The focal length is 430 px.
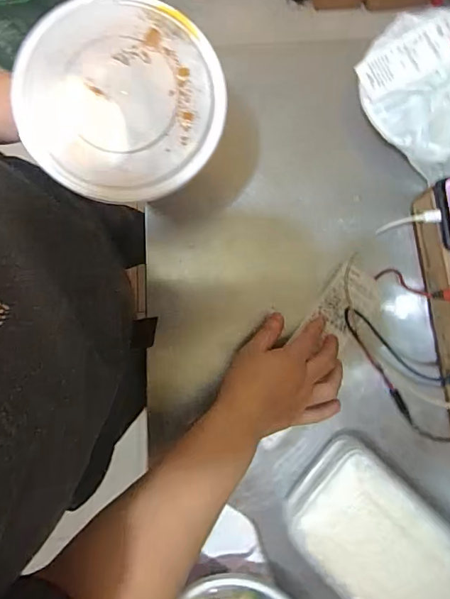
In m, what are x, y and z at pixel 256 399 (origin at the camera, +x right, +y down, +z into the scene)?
(0.029, 0.088, 0.450)

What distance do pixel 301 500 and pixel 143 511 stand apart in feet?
0.55

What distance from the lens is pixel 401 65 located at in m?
0.45

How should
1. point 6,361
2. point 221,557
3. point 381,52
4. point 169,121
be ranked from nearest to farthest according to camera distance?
1. point 6,361
2. point 169,121
3. point 381,52
4. point 221,557

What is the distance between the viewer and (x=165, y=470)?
415 mm

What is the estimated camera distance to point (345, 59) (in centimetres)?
55.0

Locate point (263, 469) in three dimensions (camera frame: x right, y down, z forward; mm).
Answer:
(42, 178, 539)

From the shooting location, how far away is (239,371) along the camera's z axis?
1.523 ft

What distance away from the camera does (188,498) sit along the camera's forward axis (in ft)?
1.31

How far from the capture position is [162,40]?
30.3 cm

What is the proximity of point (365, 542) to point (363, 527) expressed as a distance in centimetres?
1.2

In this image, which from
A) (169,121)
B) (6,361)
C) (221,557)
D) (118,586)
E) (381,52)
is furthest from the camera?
(221,557)

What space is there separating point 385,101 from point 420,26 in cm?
8.8

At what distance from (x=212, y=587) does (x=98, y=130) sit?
0.45 meters

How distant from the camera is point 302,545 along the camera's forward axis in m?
0.48

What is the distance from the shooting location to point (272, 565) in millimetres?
532

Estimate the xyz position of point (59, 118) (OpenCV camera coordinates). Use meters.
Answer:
(-0.128, -0.141, 0.306)

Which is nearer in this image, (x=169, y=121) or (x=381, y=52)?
(x=169, y=121)

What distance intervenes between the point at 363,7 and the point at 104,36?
1.21m

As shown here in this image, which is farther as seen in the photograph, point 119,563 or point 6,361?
point 119,563

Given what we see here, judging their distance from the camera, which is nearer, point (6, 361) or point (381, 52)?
point (6, 361)

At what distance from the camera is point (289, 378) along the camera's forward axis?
45.6 centimetres

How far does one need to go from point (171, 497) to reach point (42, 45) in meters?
0.38
